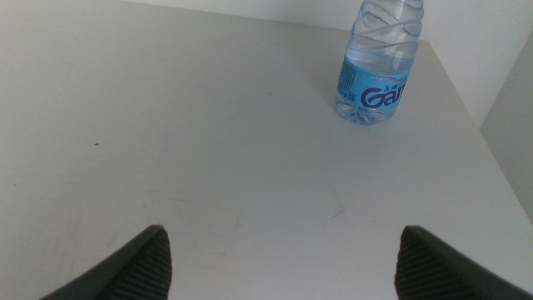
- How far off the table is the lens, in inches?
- The camera is at 8.9 inches.
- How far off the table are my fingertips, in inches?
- The drop is 5.0 inches.
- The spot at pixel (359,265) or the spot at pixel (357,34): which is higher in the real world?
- The spot at pixel (357,34) is higher.
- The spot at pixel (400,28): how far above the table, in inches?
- It's 4.1 inches up.
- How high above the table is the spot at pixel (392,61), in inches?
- Its height is 3.0 inches.
